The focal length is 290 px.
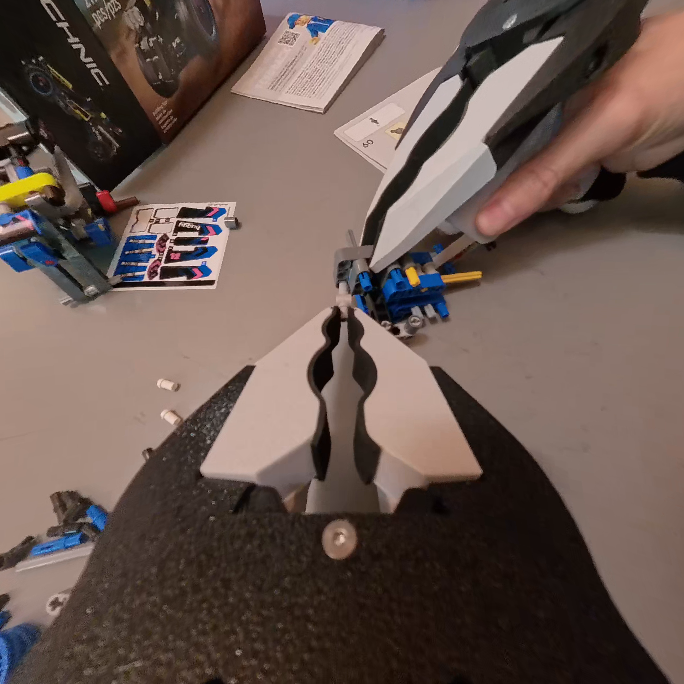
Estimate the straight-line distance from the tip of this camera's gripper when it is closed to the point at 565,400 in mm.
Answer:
124

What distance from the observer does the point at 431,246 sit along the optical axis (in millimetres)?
190

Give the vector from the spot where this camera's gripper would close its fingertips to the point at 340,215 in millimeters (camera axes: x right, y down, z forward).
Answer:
(-1, -78, 57)

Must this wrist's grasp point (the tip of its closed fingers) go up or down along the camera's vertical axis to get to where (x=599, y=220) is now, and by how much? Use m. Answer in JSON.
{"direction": "up", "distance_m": 0.065}

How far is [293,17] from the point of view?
301 mm

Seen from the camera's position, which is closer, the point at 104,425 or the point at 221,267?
the point at 104,425

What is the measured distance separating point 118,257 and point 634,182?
370mm

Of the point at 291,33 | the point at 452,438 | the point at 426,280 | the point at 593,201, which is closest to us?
the point at 452,438

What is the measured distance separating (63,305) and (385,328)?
0.223m

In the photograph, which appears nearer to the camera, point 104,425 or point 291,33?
point 104,425

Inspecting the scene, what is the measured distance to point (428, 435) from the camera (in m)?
0.073

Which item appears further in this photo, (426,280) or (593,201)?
(593,201)

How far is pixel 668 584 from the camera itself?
117 mm

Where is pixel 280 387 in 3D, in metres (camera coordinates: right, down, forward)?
(-0.019, 0.014, 0.088)

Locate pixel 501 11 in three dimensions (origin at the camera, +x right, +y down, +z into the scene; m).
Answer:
(0.072, -0.150, 0.130)

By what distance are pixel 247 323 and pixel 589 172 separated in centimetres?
21.2

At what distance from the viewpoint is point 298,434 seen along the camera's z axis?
0.073 meters

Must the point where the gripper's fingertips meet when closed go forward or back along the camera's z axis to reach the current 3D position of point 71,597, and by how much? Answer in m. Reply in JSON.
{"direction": "back", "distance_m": 0.106}

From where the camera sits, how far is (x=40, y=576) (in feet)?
0.453

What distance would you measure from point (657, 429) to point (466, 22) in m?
0.400

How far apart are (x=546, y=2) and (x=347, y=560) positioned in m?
0.192

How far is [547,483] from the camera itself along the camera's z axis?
0.063 m

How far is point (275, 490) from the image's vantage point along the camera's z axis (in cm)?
6.1

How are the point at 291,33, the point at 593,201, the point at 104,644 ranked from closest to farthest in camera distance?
the point at 104,644, the point at 593,201, the point at 291,33

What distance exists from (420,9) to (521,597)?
0.485 meters

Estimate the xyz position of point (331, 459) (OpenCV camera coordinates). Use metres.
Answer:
(-0.005, 0.060, 0.147)

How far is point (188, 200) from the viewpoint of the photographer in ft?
0.750
